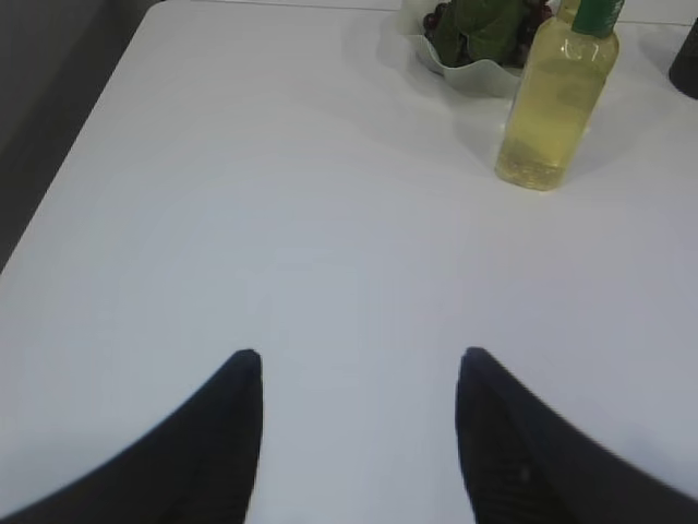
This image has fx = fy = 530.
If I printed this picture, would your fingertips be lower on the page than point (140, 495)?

no

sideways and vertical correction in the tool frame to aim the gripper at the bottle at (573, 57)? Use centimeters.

15.8 centimeters to the right, 5.8 centimeters up

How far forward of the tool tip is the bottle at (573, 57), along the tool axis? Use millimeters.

approximately 315 millimeters

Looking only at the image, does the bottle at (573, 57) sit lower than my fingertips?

no

